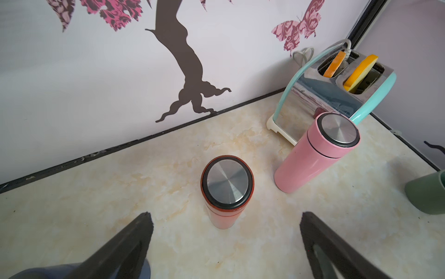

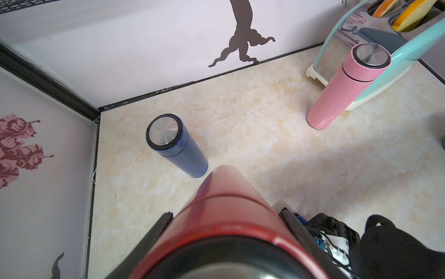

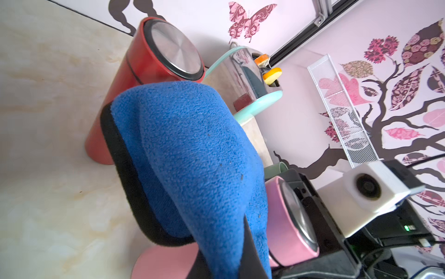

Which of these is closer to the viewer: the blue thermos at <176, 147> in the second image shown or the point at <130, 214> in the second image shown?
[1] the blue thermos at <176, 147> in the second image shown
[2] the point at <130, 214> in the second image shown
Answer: [1] the blue thermos at <176, 147> in the second image shown
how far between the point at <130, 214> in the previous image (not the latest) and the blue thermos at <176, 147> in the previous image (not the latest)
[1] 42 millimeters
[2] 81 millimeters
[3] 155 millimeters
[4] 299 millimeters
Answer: [4] 299 millimeters
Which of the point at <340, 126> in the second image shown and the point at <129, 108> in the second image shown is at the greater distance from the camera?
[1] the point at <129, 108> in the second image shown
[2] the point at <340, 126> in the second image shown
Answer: [1] the point at <129, 108> in the second image shown
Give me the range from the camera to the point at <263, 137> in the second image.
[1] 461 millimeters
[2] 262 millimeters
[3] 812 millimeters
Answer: [1] 461 millimeters
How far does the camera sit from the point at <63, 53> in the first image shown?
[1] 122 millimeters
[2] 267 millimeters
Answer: [2] 267 millimeters
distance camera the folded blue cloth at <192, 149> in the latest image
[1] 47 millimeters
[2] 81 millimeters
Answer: [2] 81 millimeters
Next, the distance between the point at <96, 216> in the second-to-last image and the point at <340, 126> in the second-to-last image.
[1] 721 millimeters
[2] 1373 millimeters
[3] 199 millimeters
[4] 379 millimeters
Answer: [1] 721 millimeters
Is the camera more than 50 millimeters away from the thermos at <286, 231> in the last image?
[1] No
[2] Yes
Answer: [2] Yes
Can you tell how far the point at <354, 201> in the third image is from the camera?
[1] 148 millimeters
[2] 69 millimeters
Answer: [1] 148 millimeters
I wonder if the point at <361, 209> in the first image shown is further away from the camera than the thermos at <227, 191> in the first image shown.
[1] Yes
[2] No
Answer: [1] Yes
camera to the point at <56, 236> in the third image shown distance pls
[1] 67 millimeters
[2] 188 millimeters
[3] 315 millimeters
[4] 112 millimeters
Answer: [2] 188 millimeters
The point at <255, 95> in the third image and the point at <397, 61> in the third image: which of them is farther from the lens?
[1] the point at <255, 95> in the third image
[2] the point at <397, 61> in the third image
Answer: [2] the point at <397, 61> in the third image
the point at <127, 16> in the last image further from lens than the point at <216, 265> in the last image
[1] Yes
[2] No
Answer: [1] Yes
